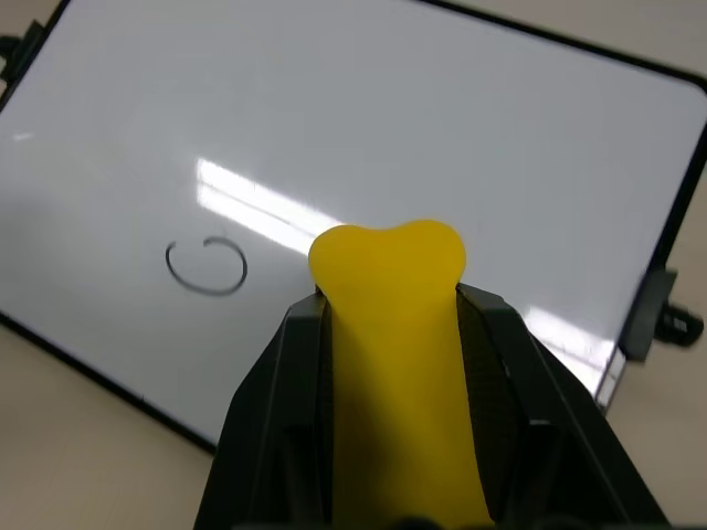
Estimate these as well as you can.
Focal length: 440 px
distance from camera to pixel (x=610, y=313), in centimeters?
13.3
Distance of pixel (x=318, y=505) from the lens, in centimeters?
6.6
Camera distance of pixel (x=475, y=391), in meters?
0.082
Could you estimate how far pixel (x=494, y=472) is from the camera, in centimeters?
7.1
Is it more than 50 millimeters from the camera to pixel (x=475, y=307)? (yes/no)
yes
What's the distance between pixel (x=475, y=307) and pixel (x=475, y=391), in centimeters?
1.6
